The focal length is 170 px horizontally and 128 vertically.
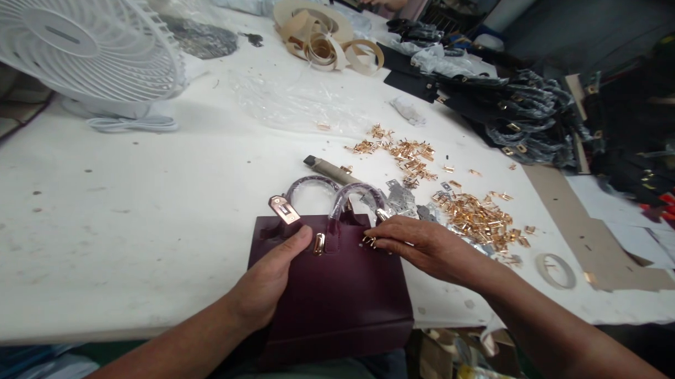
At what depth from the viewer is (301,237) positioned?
18.3 cm

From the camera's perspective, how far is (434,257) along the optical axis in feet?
0.622

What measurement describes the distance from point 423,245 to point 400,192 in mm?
186

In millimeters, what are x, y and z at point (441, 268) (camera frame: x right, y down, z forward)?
(115, 117, 187)

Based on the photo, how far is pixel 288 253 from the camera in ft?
0.579

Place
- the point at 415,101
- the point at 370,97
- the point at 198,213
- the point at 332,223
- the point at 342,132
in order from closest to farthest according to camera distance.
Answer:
the point at 332,223 → the point at 198,213 → the point at 342,132 → the point at 370,97 → the point at 415,101

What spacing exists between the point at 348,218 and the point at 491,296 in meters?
0.202

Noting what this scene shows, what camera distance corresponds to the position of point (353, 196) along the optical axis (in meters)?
0.329

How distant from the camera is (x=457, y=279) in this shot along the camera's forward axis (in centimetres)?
18.1

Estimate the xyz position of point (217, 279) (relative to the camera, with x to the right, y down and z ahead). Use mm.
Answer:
(-147, 149, 227)

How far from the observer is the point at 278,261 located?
17.2 cm

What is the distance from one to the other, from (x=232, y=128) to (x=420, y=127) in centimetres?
47.8

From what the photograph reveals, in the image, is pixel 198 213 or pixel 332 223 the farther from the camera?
pixel 198 213

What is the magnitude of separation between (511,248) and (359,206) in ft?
1.210

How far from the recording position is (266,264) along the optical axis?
171 millimetres

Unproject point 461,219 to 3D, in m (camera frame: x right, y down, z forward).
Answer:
(0.268, 0.087, 0.362)

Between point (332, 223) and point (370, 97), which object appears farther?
point (370, 97)

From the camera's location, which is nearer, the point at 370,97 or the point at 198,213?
the point at 198,213

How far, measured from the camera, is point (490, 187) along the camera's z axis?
18.01 inches

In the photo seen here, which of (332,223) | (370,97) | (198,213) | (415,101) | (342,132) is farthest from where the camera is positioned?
(415,101)

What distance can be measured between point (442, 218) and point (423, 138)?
301 millimetres

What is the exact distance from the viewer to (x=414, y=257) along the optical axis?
204mm

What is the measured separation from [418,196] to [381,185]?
0.090 meters
